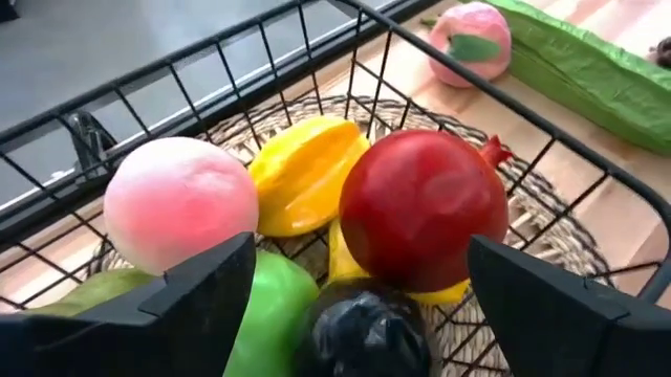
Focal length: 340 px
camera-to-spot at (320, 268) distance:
25 centimeters
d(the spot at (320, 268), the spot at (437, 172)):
14 centimeters
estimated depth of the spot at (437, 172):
14 centimeters
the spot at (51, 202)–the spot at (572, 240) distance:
42 centimeters
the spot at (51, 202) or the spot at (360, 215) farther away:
the spot at (51, 202)
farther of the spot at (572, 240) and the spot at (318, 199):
the spot at (572, 240)
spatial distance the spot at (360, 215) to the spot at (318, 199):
6 centimeters
